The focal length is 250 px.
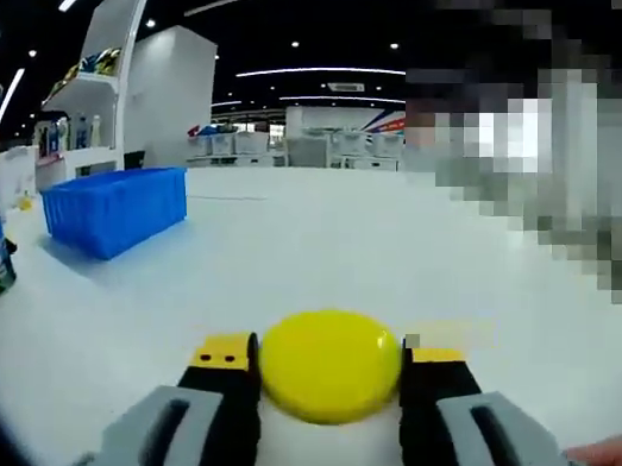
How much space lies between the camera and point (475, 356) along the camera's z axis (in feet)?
0.353

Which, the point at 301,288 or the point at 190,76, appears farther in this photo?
the point at 190,76

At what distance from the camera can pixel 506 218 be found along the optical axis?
1.179 feet

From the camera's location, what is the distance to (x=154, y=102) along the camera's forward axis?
7.482 ft

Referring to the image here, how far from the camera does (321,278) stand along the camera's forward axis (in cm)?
20.1

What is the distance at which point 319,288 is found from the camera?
0.188 meters

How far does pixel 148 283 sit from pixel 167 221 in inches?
5.72

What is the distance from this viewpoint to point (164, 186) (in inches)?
11.11

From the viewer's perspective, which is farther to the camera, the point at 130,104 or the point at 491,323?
the point at 130,104

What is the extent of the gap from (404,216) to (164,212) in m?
0.347

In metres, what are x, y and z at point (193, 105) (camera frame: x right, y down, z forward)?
(-1.634, -1.682, 2.801)

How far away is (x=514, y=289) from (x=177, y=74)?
3.549 meters

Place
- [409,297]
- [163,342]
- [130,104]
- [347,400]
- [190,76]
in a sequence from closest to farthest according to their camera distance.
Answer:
[347,400] < [163,342] < [409,297] < [130,104] < [190,76]

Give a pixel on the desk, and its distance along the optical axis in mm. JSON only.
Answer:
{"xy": [415, 251], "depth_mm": 246}

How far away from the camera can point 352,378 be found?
3.22 inches

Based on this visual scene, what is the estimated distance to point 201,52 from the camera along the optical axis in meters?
2.674

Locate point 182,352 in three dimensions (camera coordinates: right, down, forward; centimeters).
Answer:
(-7.4, 6.8, 11.7)

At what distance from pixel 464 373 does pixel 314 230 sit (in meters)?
0.259
